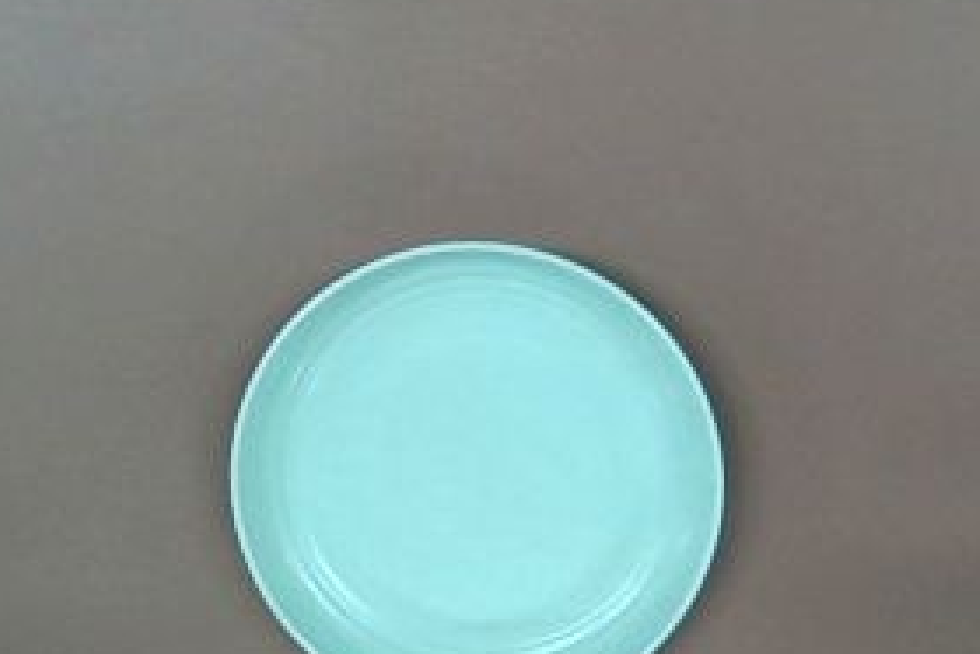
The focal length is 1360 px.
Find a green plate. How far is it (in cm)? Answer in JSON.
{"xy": [474, 480], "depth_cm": 56.4}
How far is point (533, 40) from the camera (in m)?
0.539
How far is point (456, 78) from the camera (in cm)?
54.2
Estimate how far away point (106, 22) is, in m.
0.543
